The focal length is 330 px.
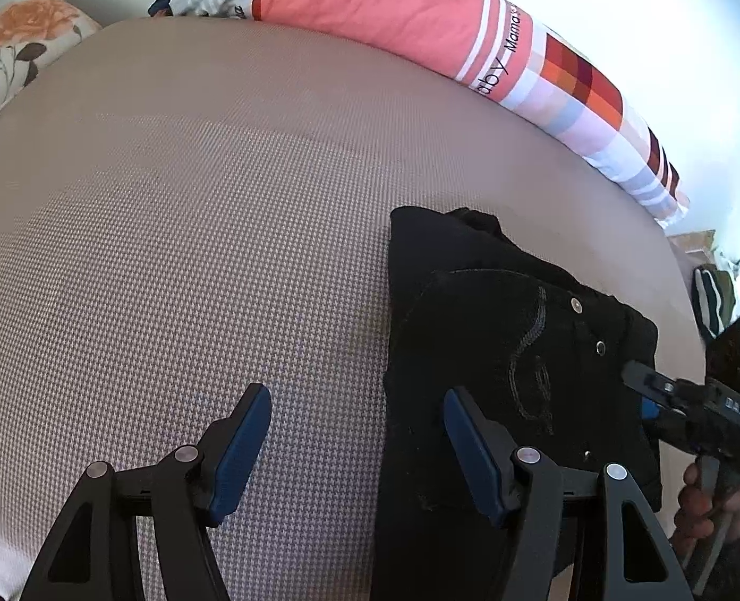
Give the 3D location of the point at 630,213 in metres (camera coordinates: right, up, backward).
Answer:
(0.476, 0.158, -0.439)

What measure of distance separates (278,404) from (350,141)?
0.194 meters

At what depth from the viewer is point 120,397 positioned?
11.0 cm

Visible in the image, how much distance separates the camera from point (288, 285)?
0.162 meters

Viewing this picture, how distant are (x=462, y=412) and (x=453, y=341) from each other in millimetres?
45

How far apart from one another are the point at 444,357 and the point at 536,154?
1.164 feet

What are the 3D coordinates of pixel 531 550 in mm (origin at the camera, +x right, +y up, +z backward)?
(32, -48, -43)

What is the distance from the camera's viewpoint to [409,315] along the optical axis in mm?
147

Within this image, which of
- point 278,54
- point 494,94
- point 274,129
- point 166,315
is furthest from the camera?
point 494,94

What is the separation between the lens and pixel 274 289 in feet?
0.520

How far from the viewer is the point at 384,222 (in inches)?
7.97

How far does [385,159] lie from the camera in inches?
9.17

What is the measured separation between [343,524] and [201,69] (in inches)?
14.35

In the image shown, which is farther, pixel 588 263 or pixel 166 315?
pixel 588 263

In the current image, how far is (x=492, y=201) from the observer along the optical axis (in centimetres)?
25.9

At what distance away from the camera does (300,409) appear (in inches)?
5.43

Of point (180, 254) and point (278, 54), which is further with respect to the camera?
point (278, 54)

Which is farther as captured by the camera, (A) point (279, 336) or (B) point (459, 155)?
(B) point (459, 155)

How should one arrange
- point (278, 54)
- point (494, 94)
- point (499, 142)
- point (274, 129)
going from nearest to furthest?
point (274, 129) < point (278, 54) < point (499, 142) < point (494, 94)

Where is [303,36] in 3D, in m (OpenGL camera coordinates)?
(-0.079, 0.331, -0.305)

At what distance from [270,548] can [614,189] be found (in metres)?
0.674

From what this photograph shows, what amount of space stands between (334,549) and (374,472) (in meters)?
0.042

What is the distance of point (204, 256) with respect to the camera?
15.2 centimetres
